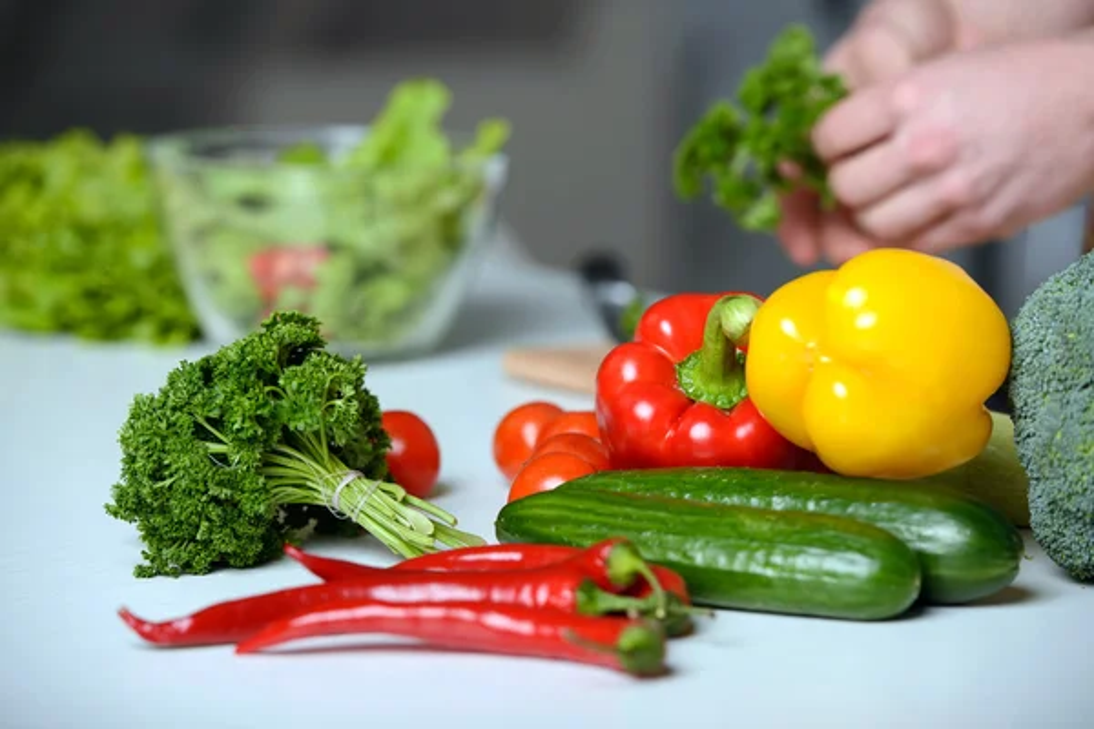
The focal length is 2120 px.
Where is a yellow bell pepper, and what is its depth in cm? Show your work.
Pixel: (881, 363)
Opposite edges: (746, 361), (1009, 365)
Size in the image = sqrt((1009 - 746)^2 + (365 - 361)^2) = 263 px
Physical size ≈ 8.8 cm
Depth = focal length * physical size / size in the image = 2120 * 8.8 / 263 = 70.9 cm
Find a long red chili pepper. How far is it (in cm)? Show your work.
Pixel: (392, 589)
Opposite edges: (130, 622), (660, 605)
Size in the image = sqrt((660 - 130)^2 + (622 - 605)^2) = 530 px
Physical size ≈ 16.5 cm
Depth = focal length * physical size / size in the image = 2120 * 16.5 / 530 = 66.0 cm
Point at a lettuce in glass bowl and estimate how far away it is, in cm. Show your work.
Pixel: (332, 223)
Opposite edges: (165, 230), (493, 212)
Size in the image = sqrt((493 - 165)^2 + (230 - 212)^2) = 328 px
Physical size ≈ 17.5 cm
Depth = focal length * physical size / size in the image = 2120 * 17.5 / 328 = 113.1 cm
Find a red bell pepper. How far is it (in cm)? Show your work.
Pixel: (686, 390)
Opposite edges: (659, 301), (712, 465)
Size in the image = sqrt((712 - 659)^2 + (465 - 301)^2) = 172 px
Physical size ≈ 6.2 cm
Depth = focal length * physical size / size in the image = 2120 * 6.2 / 172 = 76.4 cm
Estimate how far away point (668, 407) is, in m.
0.77
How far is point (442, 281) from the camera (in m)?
1.16
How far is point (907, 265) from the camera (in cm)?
71.0
